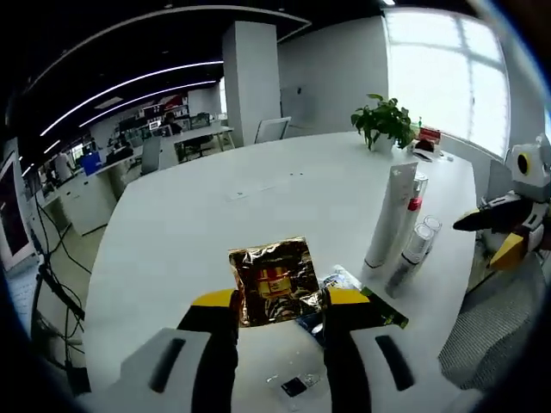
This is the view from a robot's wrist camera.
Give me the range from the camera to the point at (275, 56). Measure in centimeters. Somewhere near 225.8 cm.
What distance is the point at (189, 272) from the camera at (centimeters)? 28.7 cm or so.
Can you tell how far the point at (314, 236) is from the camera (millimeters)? Close to 357 mm.
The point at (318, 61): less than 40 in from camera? nope
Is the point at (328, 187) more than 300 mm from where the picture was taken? yep
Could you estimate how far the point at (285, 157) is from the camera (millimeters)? Somewhere near 809 mm.
